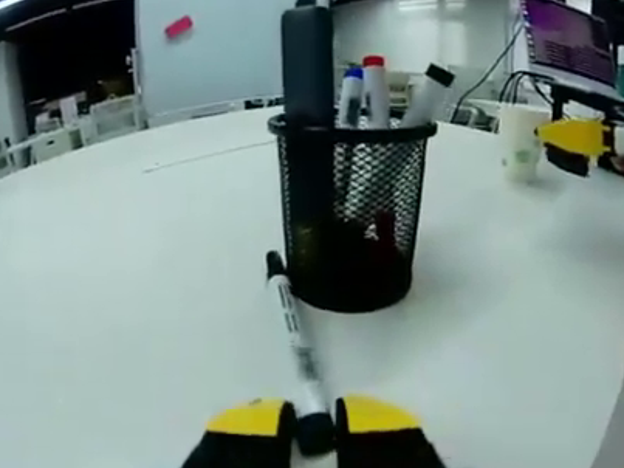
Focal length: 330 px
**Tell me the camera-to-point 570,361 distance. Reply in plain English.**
Measured from the camera, point 570,361 is 12 cm away.

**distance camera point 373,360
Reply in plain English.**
Along the camera's viewing axis, point 373,360 is 15 cm out.

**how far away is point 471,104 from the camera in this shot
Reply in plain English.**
Looking through the camera, point 471,104 is about 199 cm away.

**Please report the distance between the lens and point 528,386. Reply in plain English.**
From the lens, point 528,386 is about 12 cm away.

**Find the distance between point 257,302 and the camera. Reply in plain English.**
From where the picture was taken, point 257,302 is about 19 cm away.

